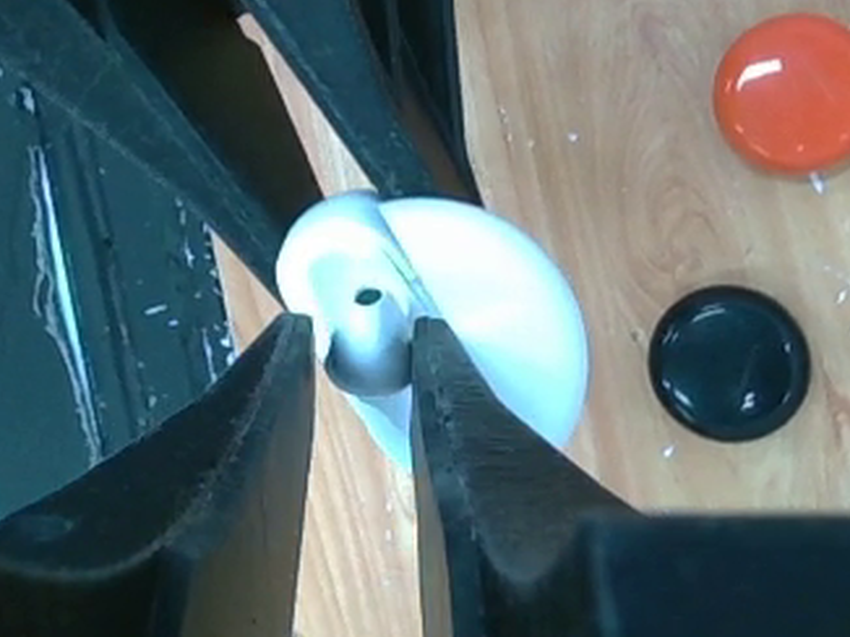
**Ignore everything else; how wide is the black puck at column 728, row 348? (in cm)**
4.7

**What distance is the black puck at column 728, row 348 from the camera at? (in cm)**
31.2

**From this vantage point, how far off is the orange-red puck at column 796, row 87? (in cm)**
30.7

